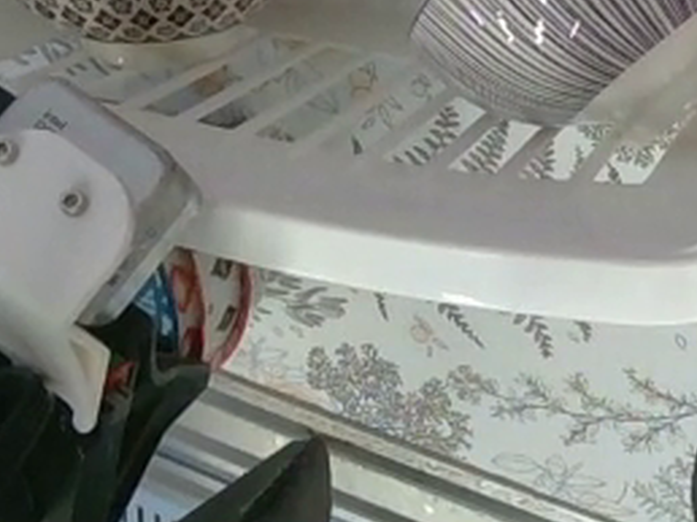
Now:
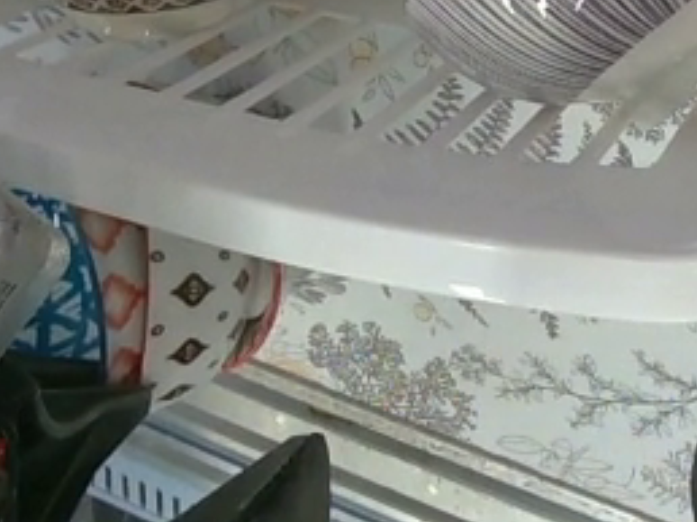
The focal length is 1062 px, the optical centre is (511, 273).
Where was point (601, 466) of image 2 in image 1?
[593, 483]
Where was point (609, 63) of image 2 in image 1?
[603, 85]
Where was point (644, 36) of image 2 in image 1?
[635, 60]
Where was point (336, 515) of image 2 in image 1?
out of view
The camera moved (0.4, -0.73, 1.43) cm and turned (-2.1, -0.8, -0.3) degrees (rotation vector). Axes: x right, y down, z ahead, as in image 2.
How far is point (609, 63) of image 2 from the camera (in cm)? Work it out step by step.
In image 1: (603, 85)
Lens distortion: small
Without the rotation = (603, 85) rotated by (2.1, 0.8, 0.3) degrees = (620, 45)
Disparity in y = 45 - 63 = -18 px
Pixels from centre = 45 - 273 = -228 px
Depth = (focal length × move down - pixels from centre × move ahead) / disparity = (1062 × (-0.73) - (-228) × 1.43) / (-18) = (-775.26 - (-326.04)) / (-18) = -449.22 / (-18) = 25.0 cm
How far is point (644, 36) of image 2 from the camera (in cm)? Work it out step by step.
In image 1: (635, 60)
Lens distortion: small
Without the rotation = (635, 60) rotated by (2.1, 0.8, 0.3) degrees = (652, 19)
Disparity in y = 19 - 36 = -17 px
Pixels from centre = 19 - 273 = -254 px
Depth = (focal length × move down - pixels from centre × move ahead) / disparity = (1062 × (-0.73) - (-254) × 1.43) / (-17) = (-775.26 - (-363.22)) / (-17) = -412.04 / (-17) = 24.2 cm
